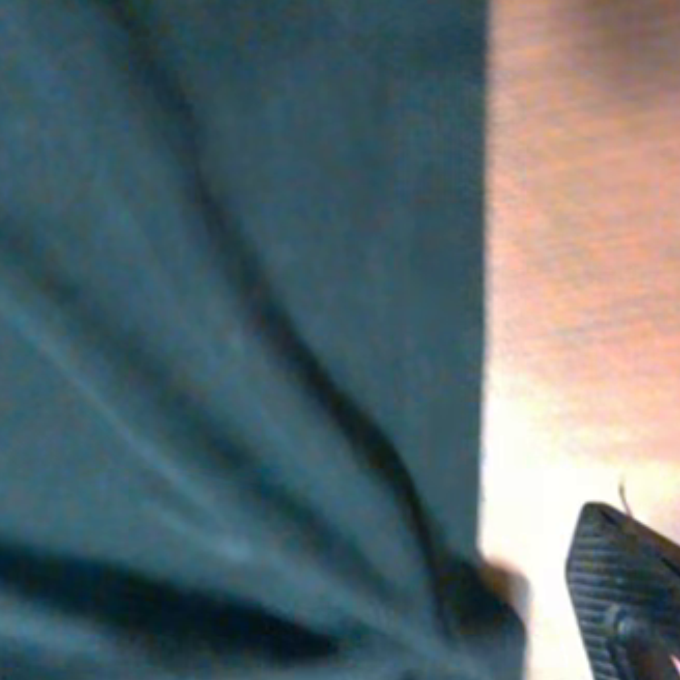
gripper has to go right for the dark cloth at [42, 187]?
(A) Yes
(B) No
B
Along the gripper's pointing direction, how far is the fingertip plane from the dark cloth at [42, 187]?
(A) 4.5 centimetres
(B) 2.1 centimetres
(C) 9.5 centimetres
C
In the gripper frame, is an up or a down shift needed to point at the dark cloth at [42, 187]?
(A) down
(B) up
B
